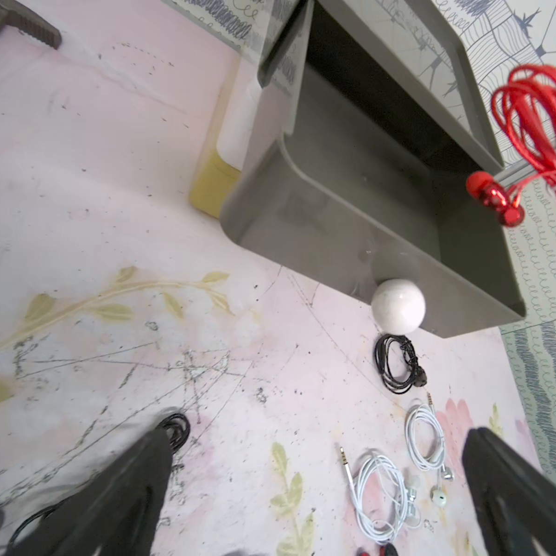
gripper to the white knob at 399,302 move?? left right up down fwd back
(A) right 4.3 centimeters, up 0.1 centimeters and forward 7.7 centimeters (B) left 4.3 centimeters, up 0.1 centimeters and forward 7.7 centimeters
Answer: A
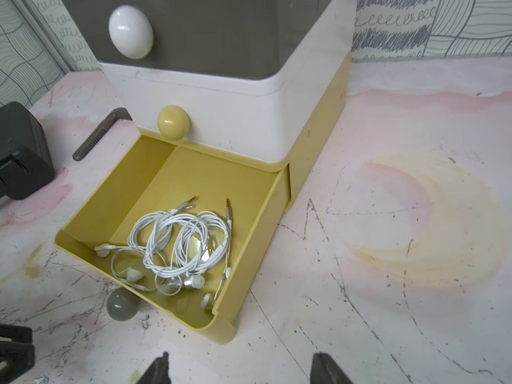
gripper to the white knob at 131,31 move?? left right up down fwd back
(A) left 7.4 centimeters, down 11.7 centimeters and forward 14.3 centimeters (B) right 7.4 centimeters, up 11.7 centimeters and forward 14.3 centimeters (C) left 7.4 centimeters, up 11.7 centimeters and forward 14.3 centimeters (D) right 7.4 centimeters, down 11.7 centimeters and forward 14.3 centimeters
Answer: C
